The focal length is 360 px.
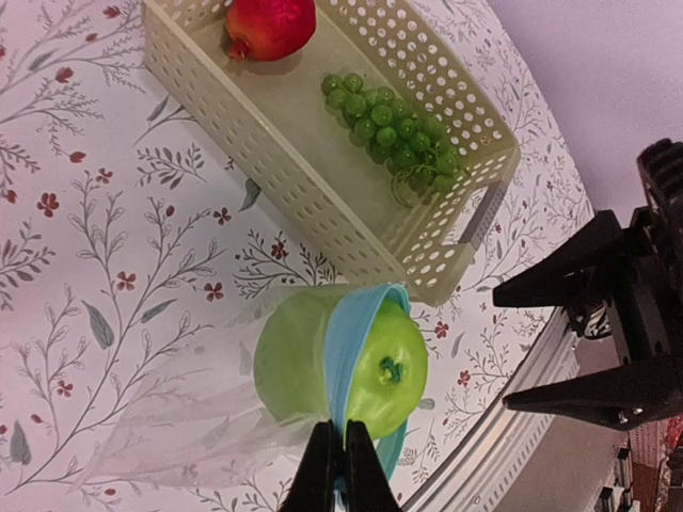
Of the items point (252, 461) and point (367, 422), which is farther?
point (252, 461)

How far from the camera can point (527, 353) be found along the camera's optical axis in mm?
407

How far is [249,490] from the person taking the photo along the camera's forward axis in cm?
22.9

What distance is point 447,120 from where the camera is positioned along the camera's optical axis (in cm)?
34.4

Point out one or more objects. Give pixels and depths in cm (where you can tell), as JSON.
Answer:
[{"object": "apple", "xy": [390, 367], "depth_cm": 13.5}, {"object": "round red fruit", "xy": [269, 24], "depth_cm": 23.1}, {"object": "pale green perforated basket", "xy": [321, 117], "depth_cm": 30.5}, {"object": "clear zip-top bag", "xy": [180, 416]}]

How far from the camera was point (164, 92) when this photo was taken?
9.57 inches

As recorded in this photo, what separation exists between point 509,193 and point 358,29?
27.4 centimetres

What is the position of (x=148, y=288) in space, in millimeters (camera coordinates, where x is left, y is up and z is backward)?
(128, -25, -222)

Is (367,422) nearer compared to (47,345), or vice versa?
(367,422)

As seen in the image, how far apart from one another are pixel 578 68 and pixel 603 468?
0.795 m

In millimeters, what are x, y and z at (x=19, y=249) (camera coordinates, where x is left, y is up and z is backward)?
(213, 1, -179)

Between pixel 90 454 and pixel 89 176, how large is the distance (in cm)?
19.2

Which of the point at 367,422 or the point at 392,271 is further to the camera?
the point at 392,271

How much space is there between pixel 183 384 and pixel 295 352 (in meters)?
0.135

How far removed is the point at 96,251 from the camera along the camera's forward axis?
8.16 inches

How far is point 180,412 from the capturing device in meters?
0.218

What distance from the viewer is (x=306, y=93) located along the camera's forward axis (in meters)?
0.302

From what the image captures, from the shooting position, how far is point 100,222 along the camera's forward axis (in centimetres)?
21.1
